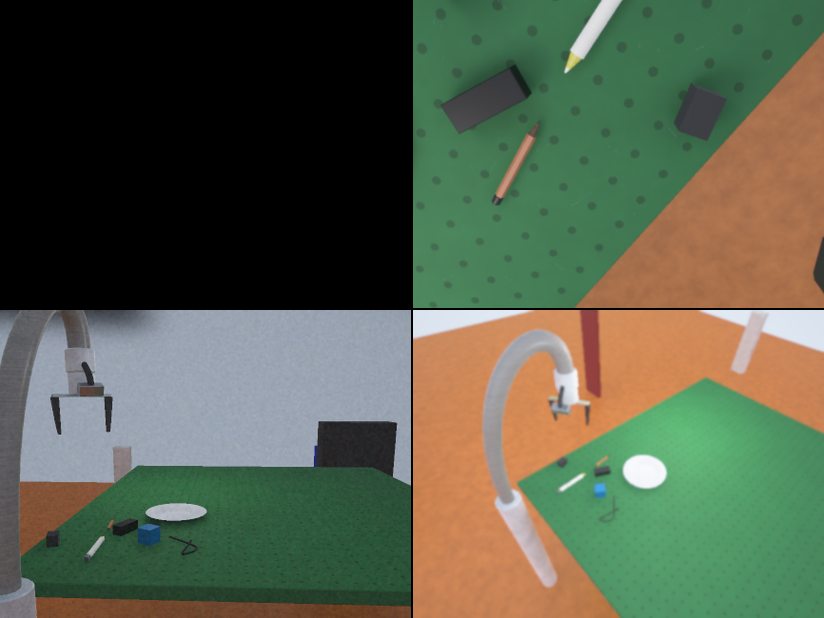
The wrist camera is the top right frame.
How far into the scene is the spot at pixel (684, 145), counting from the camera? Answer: The camera is 0.364 metres from the spot at pixel (684, 145).
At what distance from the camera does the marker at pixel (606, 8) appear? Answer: The camera is 0.312 metres from the marker at pixel (606, 8).
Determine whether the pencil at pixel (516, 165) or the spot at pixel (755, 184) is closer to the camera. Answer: The nearer one is the pencil at pixel (516, 165).
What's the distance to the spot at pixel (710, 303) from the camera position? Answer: Its depth is about 1.476 metres.
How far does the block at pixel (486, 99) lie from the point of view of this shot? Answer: Looks like 0.319 metres.
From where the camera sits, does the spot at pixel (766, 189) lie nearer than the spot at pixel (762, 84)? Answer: No.
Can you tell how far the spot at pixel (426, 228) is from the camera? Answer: That's 0.385 metres.
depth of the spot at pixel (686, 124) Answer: The spot at pixel (686, 124) sits about 0.330 metres away.
